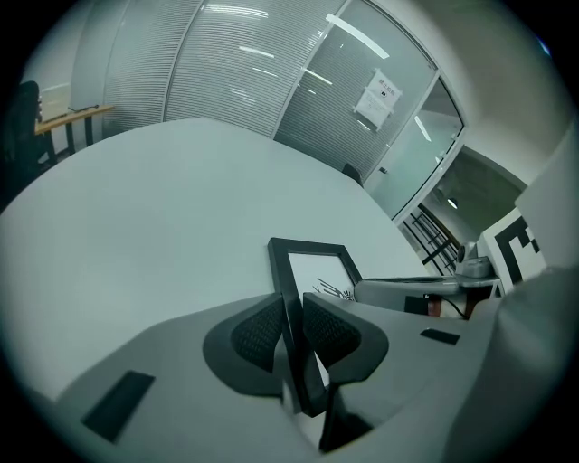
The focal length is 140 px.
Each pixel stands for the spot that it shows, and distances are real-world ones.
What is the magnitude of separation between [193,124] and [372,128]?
4.735ft

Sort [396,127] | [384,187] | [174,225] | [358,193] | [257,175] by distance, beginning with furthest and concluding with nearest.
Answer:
[384,187] → [396,127] → [358,193] → [257,175] → [174,225]

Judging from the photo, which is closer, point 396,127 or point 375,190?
point 396,127

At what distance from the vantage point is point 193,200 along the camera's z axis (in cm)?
16.3

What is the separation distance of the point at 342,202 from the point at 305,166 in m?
0.220

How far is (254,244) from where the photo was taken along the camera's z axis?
0.160 m

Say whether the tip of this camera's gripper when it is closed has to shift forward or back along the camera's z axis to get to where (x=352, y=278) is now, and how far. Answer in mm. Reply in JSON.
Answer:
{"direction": "forward", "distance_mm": 46}

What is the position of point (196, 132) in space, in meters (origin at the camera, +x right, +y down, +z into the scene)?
(-0.326, -0.331, 0.354)

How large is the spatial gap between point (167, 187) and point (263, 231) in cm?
16.0

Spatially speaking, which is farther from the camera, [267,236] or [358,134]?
[358,134]

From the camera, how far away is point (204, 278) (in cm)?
10.8

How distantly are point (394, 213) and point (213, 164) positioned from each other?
248.6 centimetres

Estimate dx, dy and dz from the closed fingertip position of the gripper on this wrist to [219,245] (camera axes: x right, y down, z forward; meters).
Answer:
(-0.087, -0.036, 0.028)

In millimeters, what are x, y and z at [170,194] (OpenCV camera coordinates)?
(-168, -47, 150)

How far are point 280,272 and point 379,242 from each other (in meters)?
0.302

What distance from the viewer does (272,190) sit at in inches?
10.66

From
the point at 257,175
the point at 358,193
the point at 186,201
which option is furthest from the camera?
the point at 358,193

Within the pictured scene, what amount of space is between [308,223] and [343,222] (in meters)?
0.110

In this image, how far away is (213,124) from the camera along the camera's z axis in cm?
49.4

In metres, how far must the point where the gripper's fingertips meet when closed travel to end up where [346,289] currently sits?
0.070

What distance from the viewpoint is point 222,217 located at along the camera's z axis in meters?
0.166

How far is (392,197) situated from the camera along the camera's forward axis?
194.7cm

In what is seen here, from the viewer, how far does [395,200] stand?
1896mm

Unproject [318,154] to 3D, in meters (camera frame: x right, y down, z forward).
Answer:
(0.259, -0.725, 1.212)

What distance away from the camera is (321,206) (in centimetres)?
31.4

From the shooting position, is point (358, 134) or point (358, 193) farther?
point (358, 134)

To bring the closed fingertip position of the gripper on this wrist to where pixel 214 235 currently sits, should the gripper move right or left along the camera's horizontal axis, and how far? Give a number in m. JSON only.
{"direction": "left", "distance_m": 0.095}
